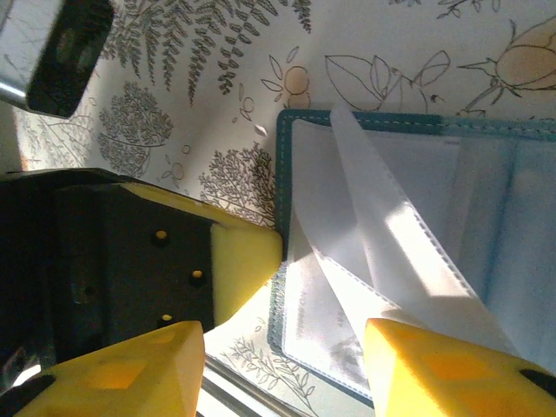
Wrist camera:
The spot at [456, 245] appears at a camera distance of 99 mm.
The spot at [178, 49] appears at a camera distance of 157 mm.
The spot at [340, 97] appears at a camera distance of 116 mm.
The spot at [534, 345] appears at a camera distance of 88 mm.
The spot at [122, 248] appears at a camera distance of 99 mm.
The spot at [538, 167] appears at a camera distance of 85 mm.
